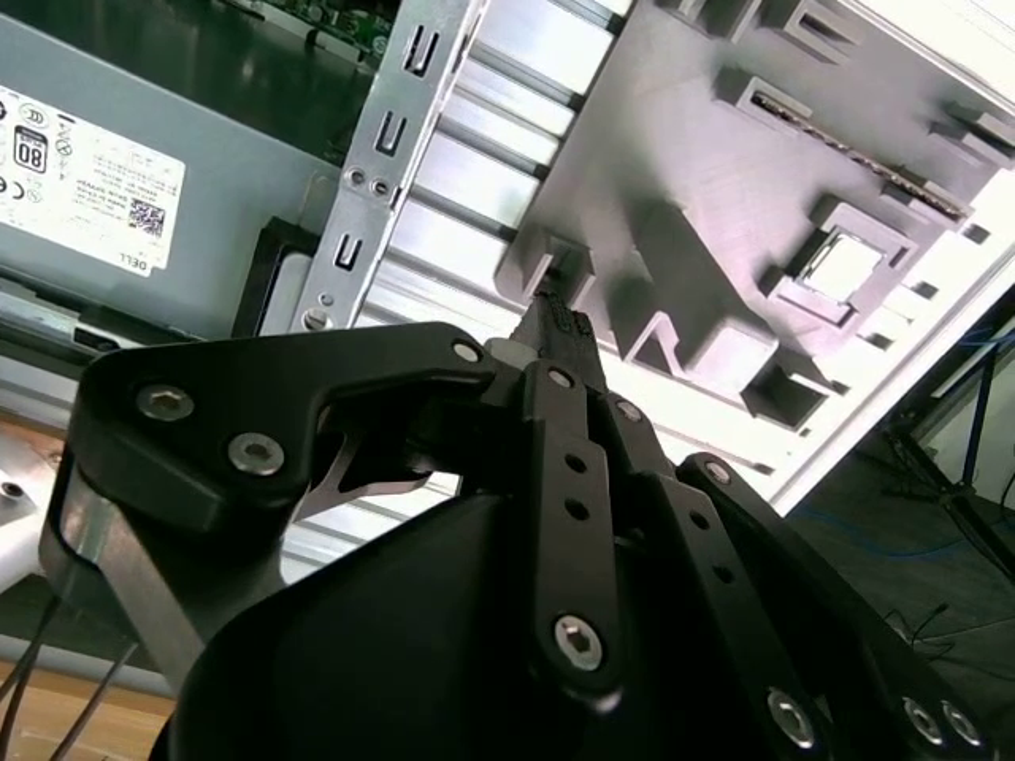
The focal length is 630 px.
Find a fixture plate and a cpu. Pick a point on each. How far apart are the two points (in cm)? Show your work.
Fixture plate: pixel (714, 159), depth ≈ 33.3 cm
Cpu: pixel (841, 262), depth ≈ 35.0 cm
Gap across the image ≈ 9.3 cm
Depth gap = 35.0 - 33.3 = 1.7 cm
Straight-line distance = √(gap across the image² + depth gap²) = √(9.3² + 1.7²) = 9.5 cm
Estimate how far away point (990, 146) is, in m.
0.306
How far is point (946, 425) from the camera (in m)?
1.315
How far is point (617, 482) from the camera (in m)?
0.111
